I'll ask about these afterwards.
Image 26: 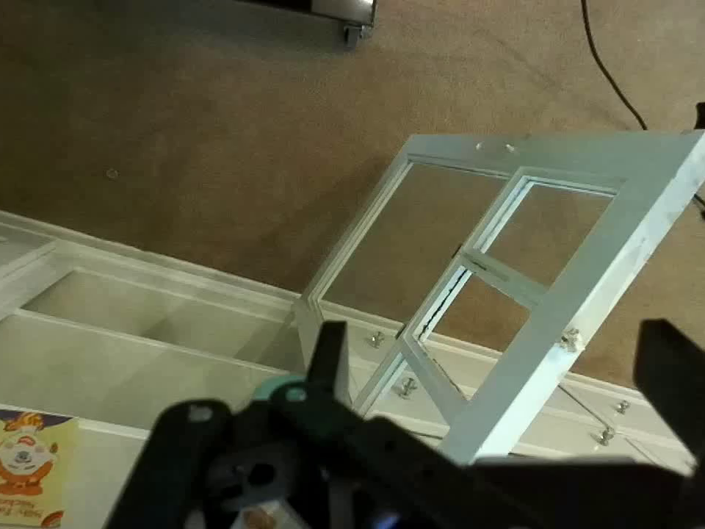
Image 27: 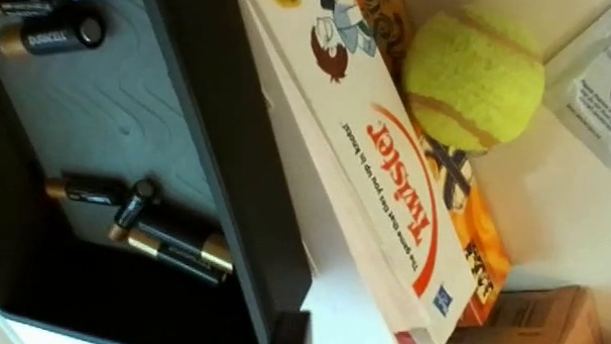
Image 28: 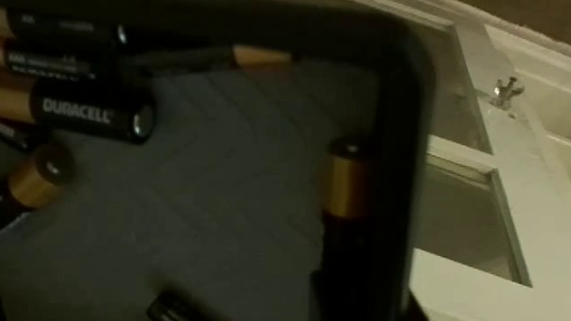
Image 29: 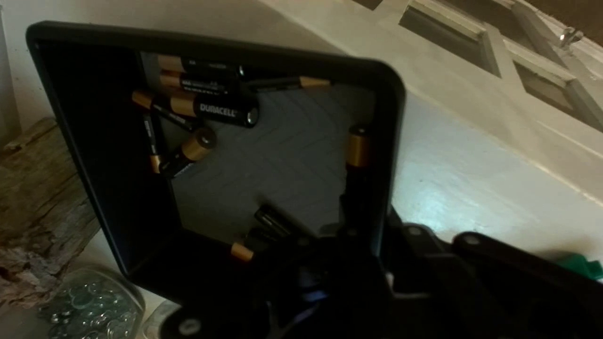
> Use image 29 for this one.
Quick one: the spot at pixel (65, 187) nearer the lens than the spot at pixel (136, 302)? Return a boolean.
True
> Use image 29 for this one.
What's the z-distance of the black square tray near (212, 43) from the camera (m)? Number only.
0.13
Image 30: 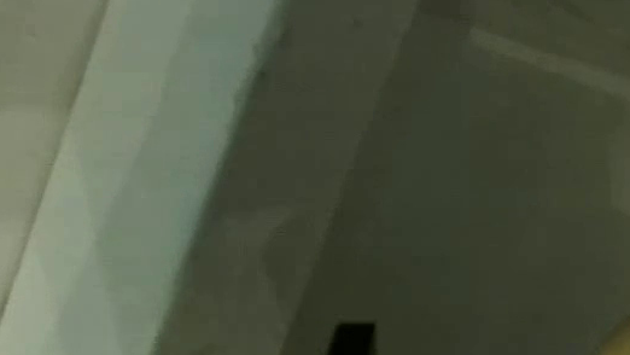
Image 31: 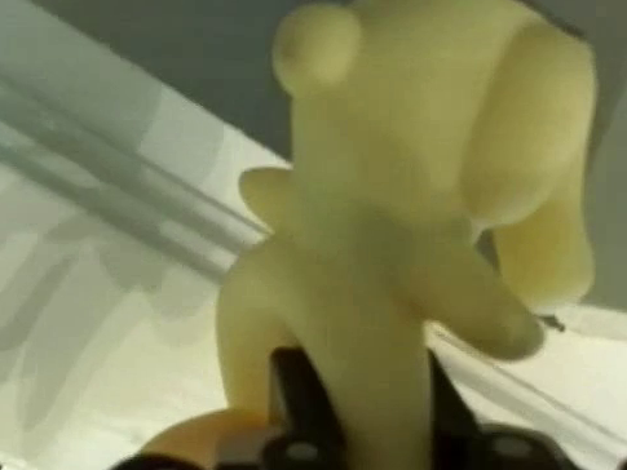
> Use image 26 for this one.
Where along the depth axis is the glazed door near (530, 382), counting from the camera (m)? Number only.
0.42
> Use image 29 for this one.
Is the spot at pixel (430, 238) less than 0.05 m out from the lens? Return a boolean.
False
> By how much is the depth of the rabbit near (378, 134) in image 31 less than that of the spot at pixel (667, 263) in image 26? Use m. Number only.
1.44
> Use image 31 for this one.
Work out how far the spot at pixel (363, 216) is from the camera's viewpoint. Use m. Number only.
0.14
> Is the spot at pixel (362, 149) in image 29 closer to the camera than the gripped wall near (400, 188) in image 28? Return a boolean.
False
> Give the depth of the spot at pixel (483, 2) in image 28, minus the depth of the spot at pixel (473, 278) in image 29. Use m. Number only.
1.13
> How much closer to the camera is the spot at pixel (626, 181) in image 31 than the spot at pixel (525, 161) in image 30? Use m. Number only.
0.23
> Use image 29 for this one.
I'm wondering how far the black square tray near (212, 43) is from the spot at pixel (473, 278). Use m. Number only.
0.11
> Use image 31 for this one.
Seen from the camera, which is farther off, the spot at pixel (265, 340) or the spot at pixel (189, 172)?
spot at pixel (189, 172)
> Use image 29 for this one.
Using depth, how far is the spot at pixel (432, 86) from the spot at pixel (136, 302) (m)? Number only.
0.38
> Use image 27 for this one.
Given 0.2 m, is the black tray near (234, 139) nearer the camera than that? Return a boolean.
False
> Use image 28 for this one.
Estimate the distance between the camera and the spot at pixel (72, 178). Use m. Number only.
0.20
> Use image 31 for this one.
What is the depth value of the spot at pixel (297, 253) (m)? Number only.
0.15
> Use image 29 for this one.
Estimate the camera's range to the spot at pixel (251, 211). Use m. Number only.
0.22
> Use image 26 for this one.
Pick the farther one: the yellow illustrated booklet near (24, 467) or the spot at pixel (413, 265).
spot at pixel (413, 265)
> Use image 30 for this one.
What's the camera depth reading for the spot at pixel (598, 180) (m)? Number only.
0.49
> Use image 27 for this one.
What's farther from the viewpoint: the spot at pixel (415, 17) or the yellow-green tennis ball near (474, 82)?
spot at pixel (415, 17)
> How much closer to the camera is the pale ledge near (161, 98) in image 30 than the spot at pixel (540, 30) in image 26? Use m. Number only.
1.16
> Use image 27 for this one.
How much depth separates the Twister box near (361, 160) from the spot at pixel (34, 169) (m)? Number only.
0.06
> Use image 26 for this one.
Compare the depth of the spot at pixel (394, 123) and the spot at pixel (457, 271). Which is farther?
spot at pixel (394, 123)
